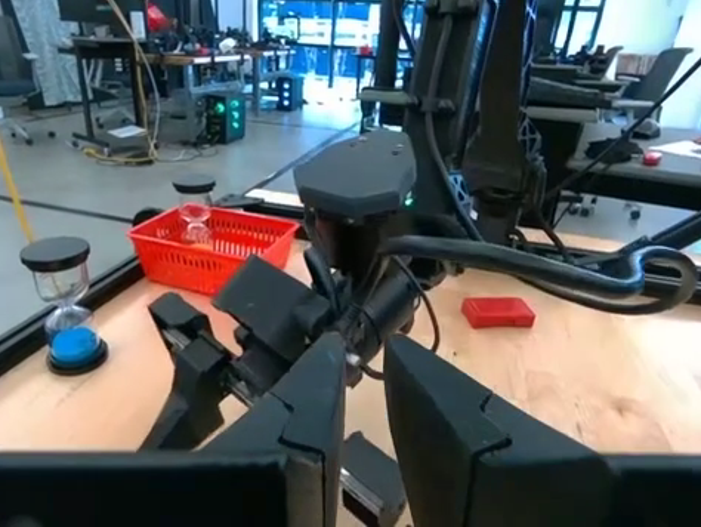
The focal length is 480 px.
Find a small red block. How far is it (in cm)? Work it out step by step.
Location: (488, 311)
Endpoints: (463, 313), (533, 313)
Span in the image = 533 - 463 = 70 px
Real span: about 6.7 cm
Distance from the camera = focal length * real span / span in the image = 480 * 6.7 / 70 = 45.9 cm
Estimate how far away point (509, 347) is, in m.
0.437
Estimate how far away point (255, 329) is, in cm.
22.4
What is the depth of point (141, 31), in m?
3.660
